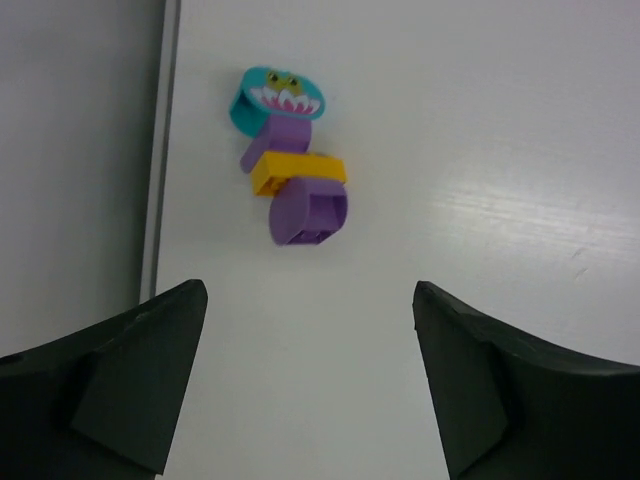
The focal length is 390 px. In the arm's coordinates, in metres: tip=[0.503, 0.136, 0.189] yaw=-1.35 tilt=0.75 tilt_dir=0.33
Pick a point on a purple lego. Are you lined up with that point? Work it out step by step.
Purple lego: pixel (307, 212)
Spot straight below the gripper: (339, 235)
Error right in the image ≈ -0.015 m
Error up in the image ≈ 0.023 m
Image right, in the arm's axes = (cos(yaw), sin(yaw)) = (cos(-1.35), sin(-1.35)) = (0.219, -0.976)
Image up, in the arm's axes = (-sin(yaw), cos(yaw)) = (0.976, 0.219)
Move = error right × image right + error up × image up = -0.015 × (0.219, -0.976) + 0.023 × (0.976, 0.219) = (0.019, 0.020) m
Target = tip + move = (0.503, 0.136) + (0.019, 0.020) = (0.522, 0.156) m
Distance to move = √(0.019² + 0.020²) = 0.028 m
Lined up (within 0.02 m)? 0.028 ≥ 0.02, so no
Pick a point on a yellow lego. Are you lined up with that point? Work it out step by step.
Yellow lego: pixel (276, 167)
Spot straight below the gripper: (339, 235)
Error right in the image ≈ -0.038 m
Error up in the image ≈ 0.053 m
Image right, in the arm's axes = (cos(yaw), sin(yaw)) = (cos(-1.35), sin(-1.35)) = (0.219, -0.976)
Image up, in the arm's axes = (-sin(yaw), cos(yaw)) = (0.976, 0.219)
Move = error right × image right + error up × image up = -0.038 × (0.219, -0.976) + 0.053 × (0.976, 0.219) = (0.043, 0.049) m
Target = tip + move = (0.503, 0.136) + (0.043, 0.049) = (0.546, 0.185) m
Distance to move = √(0.043² + 0.049²) = 0.065 m
Lined up (within 0.02 m)? 0.065 ≥ 0.02, so no
